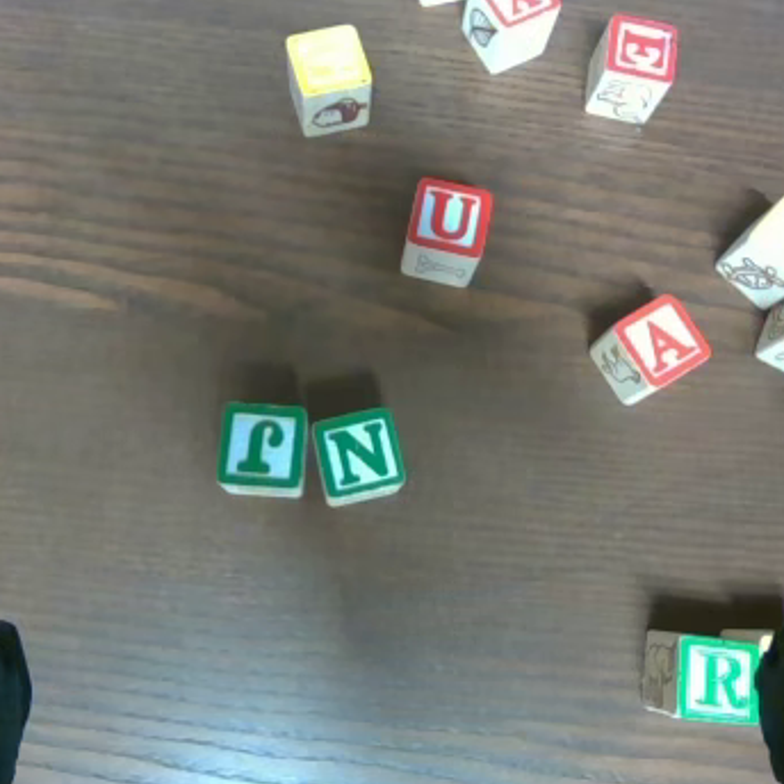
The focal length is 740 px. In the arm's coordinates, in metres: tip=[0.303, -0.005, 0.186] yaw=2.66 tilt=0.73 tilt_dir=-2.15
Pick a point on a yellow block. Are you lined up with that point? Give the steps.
Yellow block: at (327, 53)
Spot straight below the gripper: (336, 625)
Gap right in the picture ≈ -0.011 m
Gap up in the picture ≈ 0.226 m
Picture right, in the arm's axes = (cos(yaw), sin(yaw)) = (cos(2.66), sin(2.66)) = (-0.886, 0.463)
Picture up, in the arm's axes = (-sin(yaw), cos(yaw)) = (-0.463, -0.886)
Move = gap right * picture right + gap up * picture up = -0.011 * (-0.886, 0.463) + 0.226 * (-0.463, -0.886) = (-0.095, -0.205) m
New position = tip + move = (0.303, -0.005) + (-0.095, -0.205) = (0.208, -0.210) m
Distance to move = sqrt((-0.095)^2 + (-0.205)^2) = 0.226 m
Lined up (within 0.02 m)? 0.226 >= 0.02, so no
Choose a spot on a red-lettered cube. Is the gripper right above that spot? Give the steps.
Red-lettered cube: at (650, 347)
Spot straight below the gripper: (336, 625)
Gap right in the picture ≈ 0.117 m
Gap up in the picture ≈ 0.104 m
Picture right, in the arm's axes = (cos(yaw), sin(yaw)) = (cos(2.66), sin(2.66)) = (-0.886, 0.463)
Picture up, in the arm's axes = (-sin(yaw), cos(yaw)) = (-0.463, -0.886)
Move = gap right * picture right + gap up * picture up = 0.117 * (-0.886, 0.463) + 0.104 * (-0.463, -0.886) = (-0.152, -0.038) m
New position = tip + move = (0.303, -0.005) + (-0.152, -0.038) = (0.151, -0.043) m
Distance to move = sqrt((-0.152)^2 + (-0.038)^2) = 0.157 m
Lined up (within 0.02 m)? 0.157 >= 0.02, so no
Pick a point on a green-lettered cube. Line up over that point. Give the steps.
Green-lettered cube: at (267, 429)
Spot straight below the gripper: (336, 625)
Gap right in the picture ≈ -0.028 m
Gap up in the picture ≈ 0.069 m
Picture right, in the arm's axes = (cos(yaw), sin(yaw)) = (cos(2.66), sin(2.66)) = (-0.886, 0.463)
Picture up, in the arm's axes = (-sin(yaw), cos(yaw)) = (-0.463, -0.886)
Move = gap right * picture right + gap up * picture up = -0.028 * (-0.886, 0.463) + 0.069 * (-0.463, -0.886) = (-0.007, -0.074) m
New position = tip + move = (0.303, -0.005) + (-0.007, -0.074) = (0.296, -0.079) m
Distance to move = sqrt((-0.007)^2 + (-0.074)^2) = 0.074 m
Lined up already (within 0.02 m)? 0.074 >= 0.02, so no
